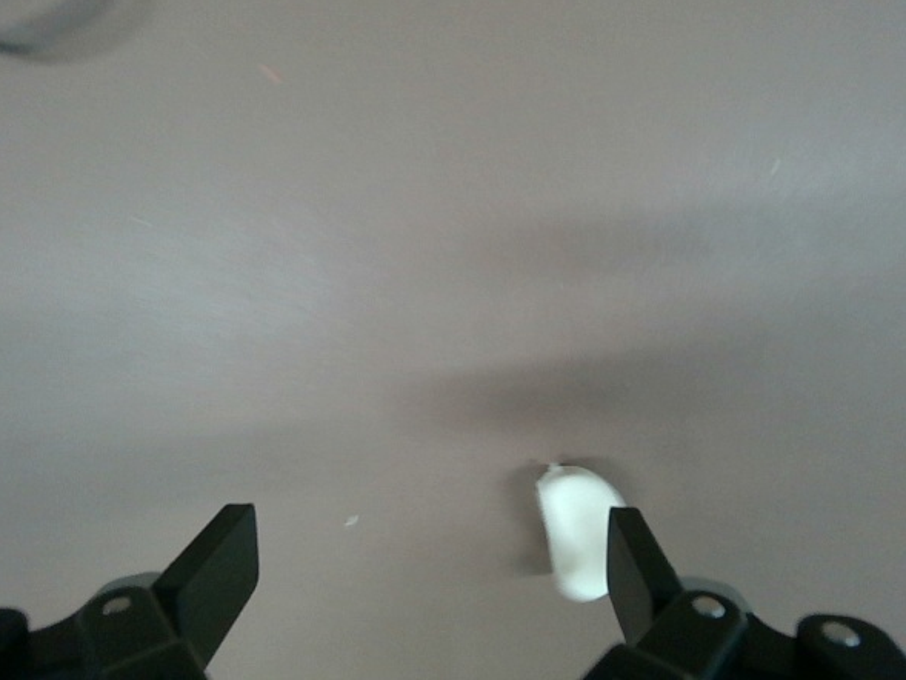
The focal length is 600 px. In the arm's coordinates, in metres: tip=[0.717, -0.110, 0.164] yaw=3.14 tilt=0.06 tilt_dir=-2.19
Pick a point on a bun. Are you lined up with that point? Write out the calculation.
Bun: pixel (576, 531)
Spot straight below the gripper: (440, 422)
Error right in the picture ~ 0.069 m
Error up in the picture ~ -0.055 m
Picture right, in the arm's axes = (cos(yaw), sin(yaw)) = (cos(3.14), sin(3.14)) = (-1.000, 0.002)
Picture up, in the arm's axes = (-sin(yaw), cos(yaw)) = (-0.002, -1.000)
Move = error right * picture right + error up * picture up = 0.069 * (-1.000, 0.002) + (-0.055) * (-0.002, -1.000) = (-0.069, 0.055) m
Goal = tip + move = (0.717, -0.110) + (-0.069, 0.055) = (0.648, -0.055) m
Distance to move = sqrt((-0.069)**2 + 0.055**2) = 0.088 m
Lined up (within 0.02 m)? 0.088 >= 0.02, so no
